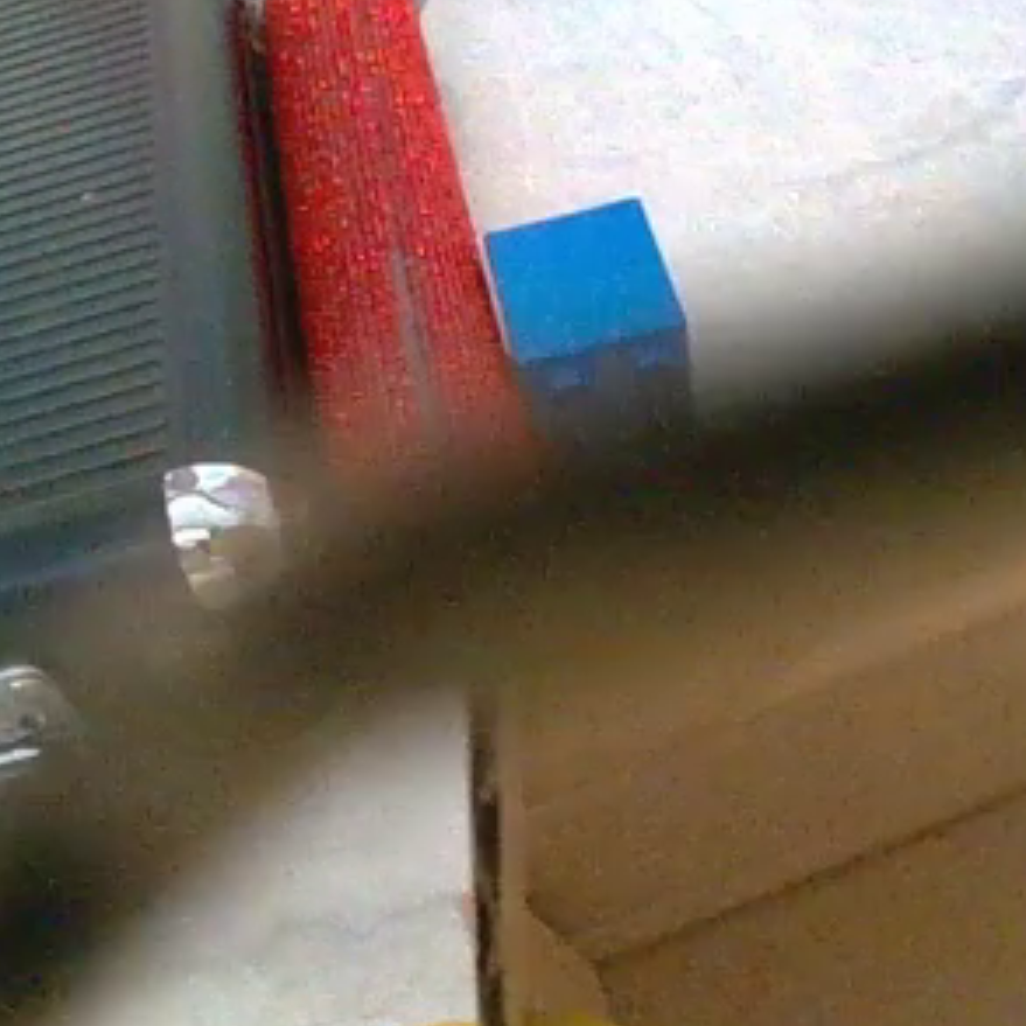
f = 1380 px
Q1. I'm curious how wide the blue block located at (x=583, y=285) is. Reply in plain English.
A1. The blue block located at (x=583, y=285) is roughly 3.1 centimetres across.

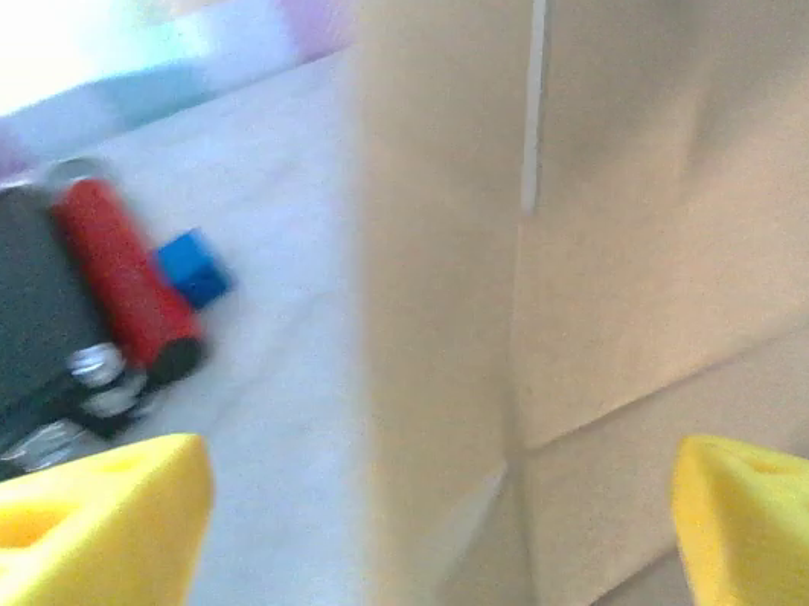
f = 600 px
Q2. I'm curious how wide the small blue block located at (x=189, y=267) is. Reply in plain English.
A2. The small blue block located at (x=189, y=267) is roughly 3.1 centimetres across.

